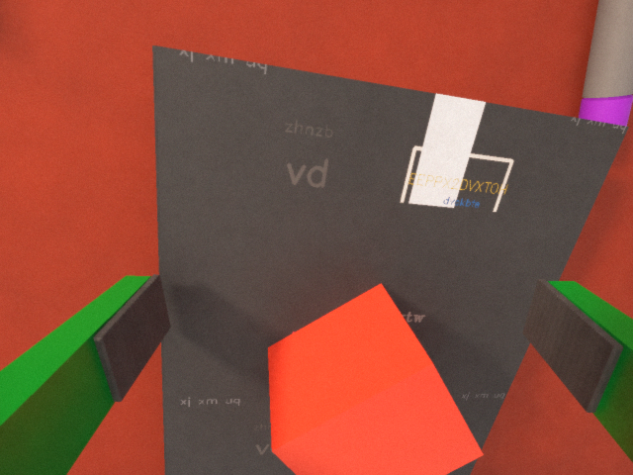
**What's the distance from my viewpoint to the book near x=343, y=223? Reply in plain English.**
The book near x=343, y=223 sits about 0.101 metres away.

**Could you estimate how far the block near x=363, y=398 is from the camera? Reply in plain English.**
Roughly 0.080 metres.

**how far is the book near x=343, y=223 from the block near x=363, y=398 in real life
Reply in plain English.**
The distance is about 0.047 metres.

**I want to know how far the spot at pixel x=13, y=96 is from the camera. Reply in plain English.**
Depth: 0.097 metres.

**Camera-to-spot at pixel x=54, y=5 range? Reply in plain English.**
The depth is 0.091 metres.

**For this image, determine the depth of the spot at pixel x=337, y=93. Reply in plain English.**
Approximately 0.087 metres.

